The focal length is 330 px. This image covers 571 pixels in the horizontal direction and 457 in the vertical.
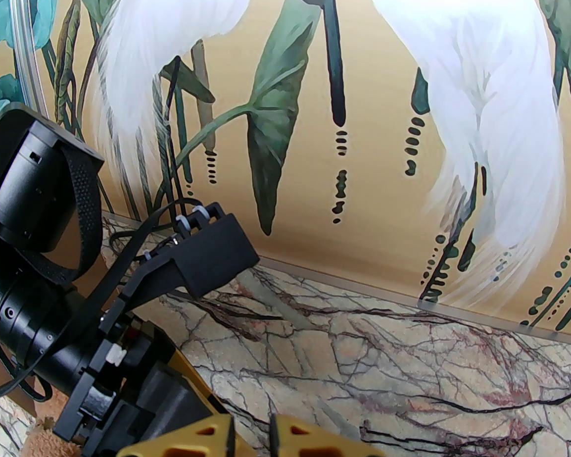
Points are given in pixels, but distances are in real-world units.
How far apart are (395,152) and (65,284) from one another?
0.351 metres

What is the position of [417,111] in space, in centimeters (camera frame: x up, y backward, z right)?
(12.8, -32.8, 14.9)

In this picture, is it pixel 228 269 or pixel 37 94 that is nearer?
pixel 228 269

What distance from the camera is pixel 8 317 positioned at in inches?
4.49

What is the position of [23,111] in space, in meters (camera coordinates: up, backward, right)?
(0.055, -0.106, -0.117)

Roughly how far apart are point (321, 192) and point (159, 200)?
293 mm

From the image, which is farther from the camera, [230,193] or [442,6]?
[230,193]

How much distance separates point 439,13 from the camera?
253mm

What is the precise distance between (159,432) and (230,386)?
25.3 cm

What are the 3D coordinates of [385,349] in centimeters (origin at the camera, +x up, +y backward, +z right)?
(-15.3, -38.9, 13.0)

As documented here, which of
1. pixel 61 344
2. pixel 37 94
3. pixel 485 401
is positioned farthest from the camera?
pixel 37 94

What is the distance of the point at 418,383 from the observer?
34.7 cm

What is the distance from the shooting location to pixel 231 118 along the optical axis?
417 mm

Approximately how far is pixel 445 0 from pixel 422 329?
1.333ft

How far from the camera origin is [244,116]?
40.9 cm

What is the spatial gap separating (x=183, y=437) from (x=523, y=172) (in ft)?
1.352

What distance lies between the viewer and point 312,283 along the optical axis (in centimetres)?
47.9

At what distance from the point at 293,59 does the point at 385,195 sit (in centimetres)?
19.8

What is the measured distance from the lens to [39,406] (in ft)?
0.657

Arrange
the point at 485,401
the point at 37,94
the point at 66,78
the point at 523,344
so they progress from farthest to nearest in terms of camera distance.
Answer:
the point at 37,94
the point at 66,78
the point at 523,344
the point at 485,401

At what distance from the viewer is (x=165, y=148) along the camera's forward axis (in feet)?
1.594

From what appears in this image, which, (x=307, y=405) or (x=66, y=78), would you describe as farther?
(x=66, y=78)

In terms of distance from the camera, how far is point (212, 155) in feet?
1.517
